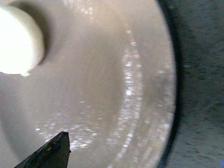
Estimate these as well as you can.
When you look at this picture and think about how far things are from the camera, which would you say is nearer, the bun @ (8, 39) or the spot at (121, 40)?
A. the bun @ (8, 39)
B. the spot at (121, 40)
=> B
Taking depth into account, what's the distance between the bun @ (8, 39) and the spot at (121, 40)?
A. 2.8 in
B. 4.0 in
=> B
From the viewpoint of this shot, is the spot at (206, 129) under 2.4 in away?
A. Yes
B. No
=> B
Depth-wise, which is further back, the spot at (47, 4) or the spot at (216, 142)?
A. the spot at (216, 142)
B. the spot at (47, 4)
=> B
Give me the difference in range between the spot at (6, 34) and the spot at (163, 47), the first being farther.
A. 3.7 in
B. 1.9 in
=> B
